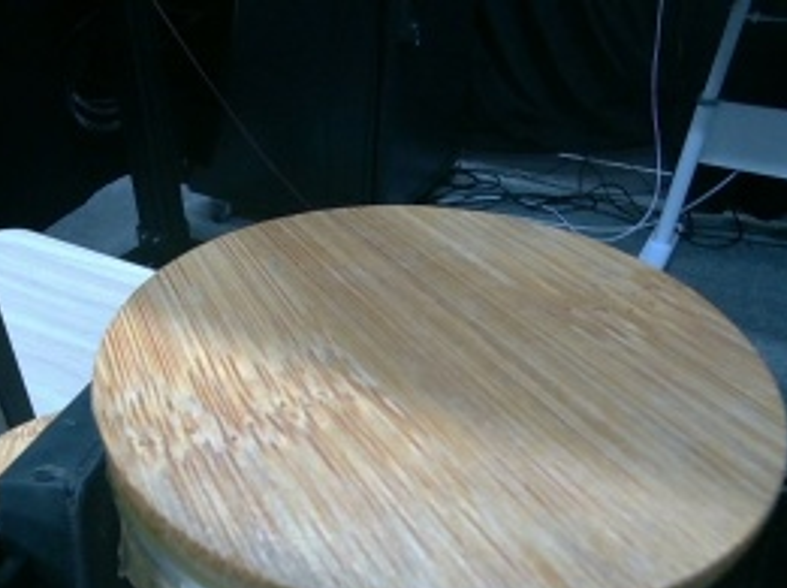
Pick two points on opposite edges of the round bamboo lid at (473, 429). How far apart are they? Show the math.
Physical size ~ 6.8 cm
Endpoints: (101, 429), (785, 429)
Apparent size = 785 - 101 = 684 px
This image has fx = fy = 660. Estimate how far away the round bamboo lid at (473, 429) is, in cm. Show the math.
Distance from the camera = focal length * physical size / apparent size = 660 * 6.8 / 684 = 6.6 cm
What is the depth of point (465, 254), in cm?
9.3
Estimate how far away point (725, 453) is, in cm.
6.2
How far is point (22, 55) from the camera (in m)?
1.270
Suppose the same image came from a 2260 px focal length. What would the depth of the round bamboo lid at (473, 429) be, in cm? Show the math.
Distance from the camera = focal length * physical size / apparent size = 2260 * 6.8 / 684 = 22.5 cm
